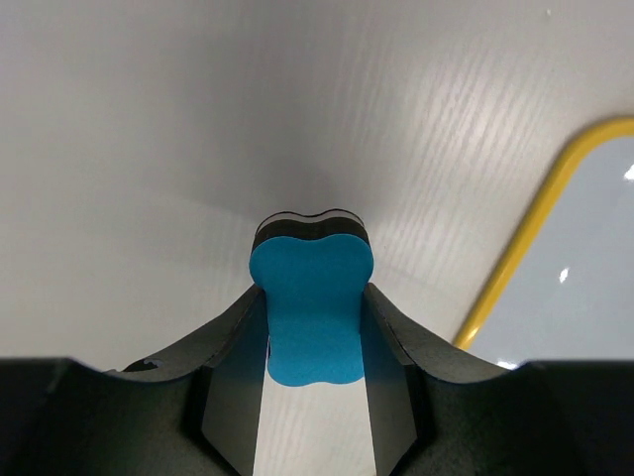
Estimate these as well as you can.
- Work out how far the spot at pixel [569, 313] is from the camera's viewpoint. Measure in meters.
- ~0.180m
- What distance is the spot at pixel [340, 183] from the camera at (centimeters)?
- ~15.7cm
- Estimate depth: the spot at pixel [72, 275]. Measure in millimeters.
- ~193mm
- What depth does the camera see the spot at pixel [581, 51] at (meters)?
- ~0.127m
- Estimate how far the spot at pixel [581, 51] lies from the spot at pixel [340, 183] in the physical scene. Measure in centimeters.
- ~9.2cm
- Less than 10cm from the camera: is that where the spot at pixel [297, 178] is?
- nope
